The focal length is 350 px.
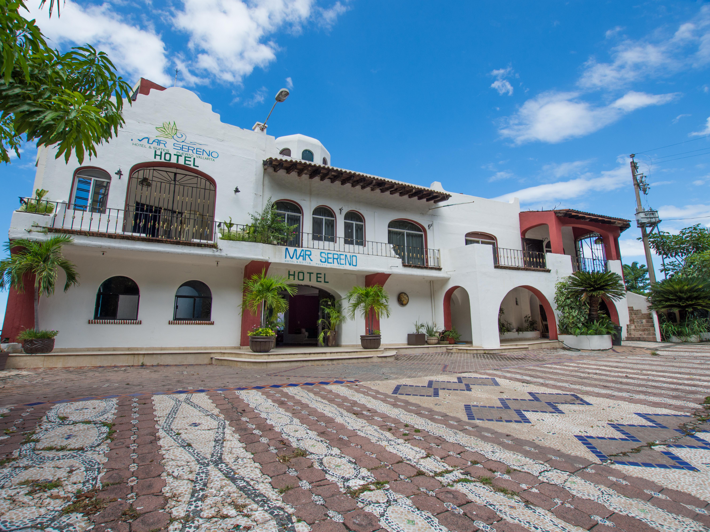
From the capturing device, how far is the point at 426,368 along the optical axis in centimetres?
847

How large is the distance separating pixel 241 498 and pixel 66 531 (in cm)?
87

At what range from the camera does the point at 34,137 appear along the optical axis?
2602 mm

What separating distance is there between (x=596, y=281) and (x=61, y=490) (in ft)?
47.2

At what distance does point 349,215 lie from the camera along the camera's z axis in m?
13.7

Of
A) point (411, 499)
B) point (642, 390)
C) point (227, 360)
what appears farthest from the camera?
point (227, 360)

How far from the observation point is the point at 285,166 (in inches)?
455

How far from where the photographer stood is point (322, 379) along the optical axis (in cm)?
676

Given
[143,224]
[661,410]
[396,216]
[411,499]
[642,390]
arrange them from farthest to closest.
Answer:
1. [396,216]
2. [143,224]
3. [642,390]
4. [661,410]
5. [411,499]

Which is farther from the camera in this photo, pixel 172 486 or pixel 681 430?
pixel 681 430

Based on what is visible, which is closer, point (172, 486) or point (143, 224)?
point (172, 486)

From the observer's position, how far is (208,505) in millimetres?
2092

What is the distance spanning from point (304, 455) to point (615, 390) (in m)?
5.05

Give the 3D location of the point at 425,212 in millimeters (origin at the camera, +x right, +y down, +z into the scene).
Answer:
(2981, -2296, 14869)

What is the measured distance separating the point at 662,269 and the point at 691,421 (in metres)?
21.6

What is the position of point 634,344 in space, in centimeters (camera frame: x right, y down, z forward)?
(1063, 296, 1320)

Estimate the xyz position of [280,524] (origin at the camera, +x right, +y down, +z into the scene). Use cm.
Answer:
(-41, 141, 192)

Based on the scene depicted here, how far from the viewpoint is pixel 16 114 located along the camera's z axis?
2.52m

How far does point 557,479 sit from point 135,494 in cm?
282

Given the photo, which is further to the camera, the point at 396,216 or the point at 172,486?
the point at 396,216

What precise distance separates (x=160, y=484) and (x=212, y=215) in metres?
10.0

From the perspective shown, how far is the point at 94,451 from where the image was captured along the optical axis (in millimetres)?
2869

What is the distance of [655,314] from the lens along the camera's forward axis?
14.2 m
